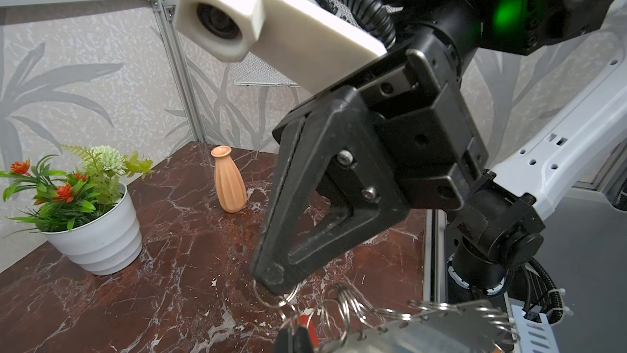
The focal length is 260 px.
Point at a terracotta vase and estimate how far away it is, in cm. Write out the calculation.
Pixel: (229, 180)
Endpoints: (220, 146), (236, 211)
Size in the image = sqrt((236 - 220)^2 + (211 - 146)^2) = 67 px
True size ≈ 13.0 cm
Distance from the camera = focal length * true size / size in the image = 260 * 13.0 / 67 = 50.4 cm
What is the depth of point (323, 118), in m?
0.112
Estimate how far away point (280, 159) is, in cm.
13.5
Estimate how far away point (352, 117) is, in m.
0.113
